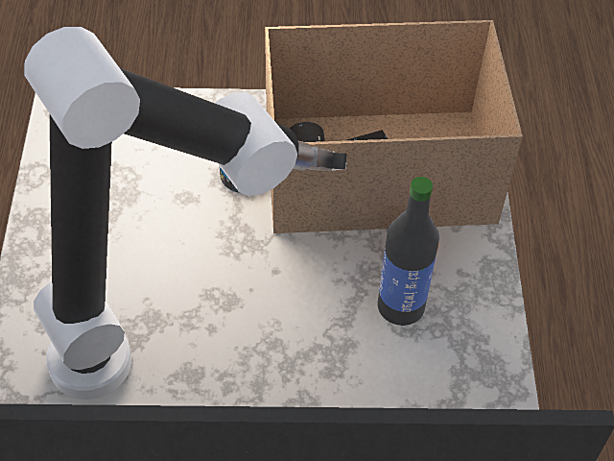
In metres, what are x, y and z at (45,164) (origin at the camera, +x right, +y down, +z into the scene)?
(-0.455, -0.114, 1.848)

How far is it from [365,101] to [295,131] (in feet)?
0.52

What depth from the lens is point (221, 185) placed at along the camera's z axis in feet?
6.00

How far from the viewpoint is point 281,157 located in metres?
1.38

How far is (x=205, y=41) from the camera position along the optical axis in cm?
307.2

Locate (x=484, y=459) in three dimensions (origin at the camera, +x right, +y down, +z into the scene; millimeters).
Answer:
(221, 286, 1326)

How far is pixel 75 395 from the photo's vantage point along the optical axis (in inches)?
61.69

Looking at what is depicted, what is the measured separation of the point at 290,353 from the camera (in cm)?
163.2

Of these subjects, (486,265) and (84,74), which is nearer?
(84,74)

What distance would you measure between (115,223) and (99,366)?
0.30m

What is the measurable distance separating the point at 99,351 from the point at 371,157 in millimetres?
501

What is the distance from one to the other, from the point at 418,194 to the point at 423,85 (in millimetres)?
485

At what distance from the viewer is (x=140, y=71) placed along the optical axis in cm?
299.4

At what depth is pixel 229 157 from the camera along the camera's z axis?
1.35 m

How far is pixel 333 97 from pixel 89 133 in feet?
2.54

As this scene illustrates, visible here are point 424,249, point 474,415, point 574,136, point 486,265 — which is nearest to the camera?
point 474,415

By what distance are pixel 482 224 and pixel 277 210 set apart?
35.0 cm

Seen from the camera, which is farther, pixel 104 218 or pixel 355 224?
pixel 355 224

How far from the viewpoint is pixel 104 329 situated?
4.830 ft

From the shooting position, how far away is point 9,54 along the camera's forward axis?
9.920 feet

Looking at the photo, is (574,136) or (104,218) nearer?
(104,218)

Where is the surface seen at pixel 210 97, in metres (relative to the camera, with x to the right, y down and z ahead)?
(-0.177, -0.244, 1.953)

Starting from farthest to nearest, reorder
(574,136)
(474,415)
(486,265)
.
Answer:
(574,136), (486,265), (474,415)
